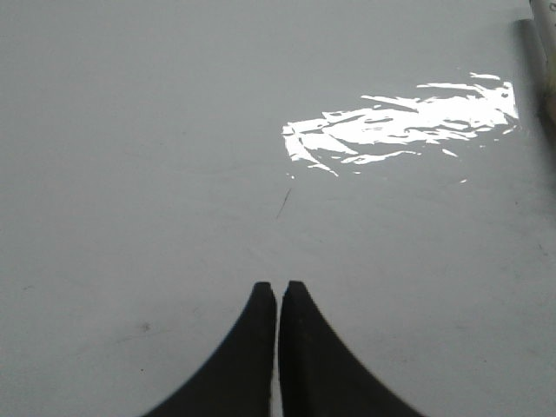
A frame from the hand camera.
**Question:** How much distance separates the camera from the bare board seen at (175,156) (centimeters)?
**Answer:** 22.8 centimeters

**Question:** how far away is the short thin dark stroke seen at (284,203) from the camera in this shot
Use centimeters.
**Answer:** 21.4 centimeters

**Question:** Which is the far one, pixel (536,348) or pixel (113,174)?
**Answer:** pixel (113,174)

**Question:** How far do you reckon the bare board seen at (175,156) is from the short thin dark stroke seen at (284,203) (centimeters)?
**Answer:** 6.4 centimeters

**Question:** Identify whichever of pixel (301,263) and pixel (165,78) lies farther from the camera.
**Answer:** pixel (165,78)

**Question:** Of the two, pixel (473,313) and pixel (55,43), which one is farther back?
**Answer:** pixel (55,43)

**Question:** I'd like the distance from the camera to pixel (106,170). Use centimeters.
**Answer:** 22.7 centimeters

